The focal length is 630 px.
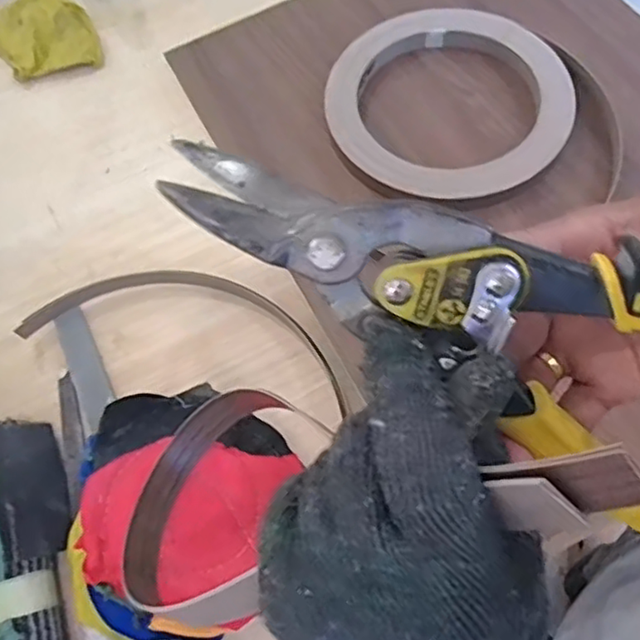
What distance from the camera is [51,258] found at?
0.625m

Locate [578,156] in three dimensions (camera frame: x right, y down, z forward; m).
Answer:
(0.248, -0.156, 0.596)

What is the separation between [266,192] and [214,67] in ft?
1.728

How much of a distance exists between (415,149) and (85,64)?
0.394m

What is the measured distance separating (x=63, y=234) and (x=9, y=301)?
3.32 inches

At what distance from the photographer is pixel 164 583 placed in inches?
17.56

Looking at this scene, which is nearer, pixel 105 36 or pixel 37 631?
pixel 37 631

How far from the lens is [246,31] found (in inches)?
27.04

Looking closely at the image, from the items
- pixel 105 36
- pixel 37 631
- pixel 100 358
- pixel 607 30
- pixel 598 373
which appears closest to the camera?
pixel 598 373

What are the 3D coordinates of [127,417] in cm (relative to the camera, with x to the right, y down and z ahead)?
(-15.1, 7.7, 49.9)

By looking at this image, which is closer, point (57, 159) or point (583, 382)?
point (583, 382)

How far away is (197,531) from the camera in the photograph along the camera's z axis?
467 mm

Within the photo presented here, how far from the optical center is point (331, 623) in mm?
183

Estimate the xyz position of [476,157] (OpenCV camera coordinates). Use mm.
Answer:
(152, -157, 604)

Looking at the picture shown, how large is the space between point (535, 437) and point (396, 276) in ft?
0.249

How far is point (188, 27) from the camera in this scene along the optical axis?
0.735 meters

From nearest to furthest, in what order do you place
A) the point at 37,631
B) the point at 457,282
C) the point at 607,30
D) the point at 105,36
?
1. the point at 457,282
2. the point at 37,631
3. the point at 607,30
4. the point at 105,36

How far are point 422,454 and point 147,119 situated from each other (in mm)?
608

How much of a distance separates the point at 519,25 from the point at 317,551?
2.022 feet

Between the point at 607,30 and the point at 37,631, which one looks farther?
the point at 607,30

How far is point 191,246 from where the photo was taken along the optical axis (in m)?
0.619

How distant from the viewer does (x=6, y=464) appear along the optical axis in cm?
48.4

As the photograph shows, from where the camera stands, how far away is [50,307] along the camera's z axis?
1.890ft
